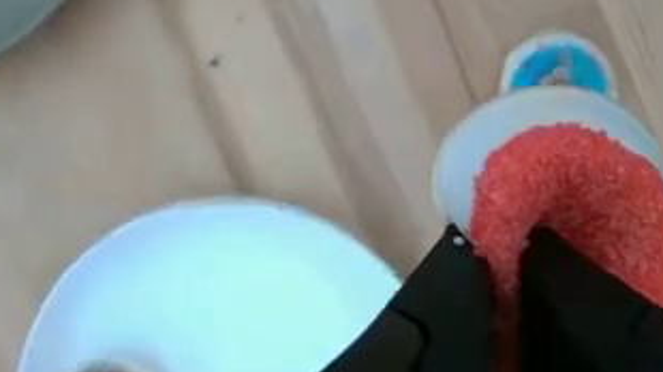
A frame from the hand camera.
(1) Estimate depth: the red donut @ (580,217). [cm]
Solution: That's 9.7 cm.
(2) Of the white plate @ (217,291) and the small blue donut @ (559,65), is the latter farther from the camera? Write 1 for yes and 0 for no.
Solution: 0
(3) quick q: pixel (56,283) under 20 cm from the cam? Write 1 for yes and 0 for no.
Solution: 0
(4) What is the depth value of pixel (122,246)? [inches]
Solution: About 12.9 in.
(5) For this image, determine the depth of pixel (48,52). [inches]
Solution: 13.4 in from the camera.
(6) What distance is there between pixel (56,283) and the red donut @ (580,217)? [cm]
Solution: Just about 30.7 cm.
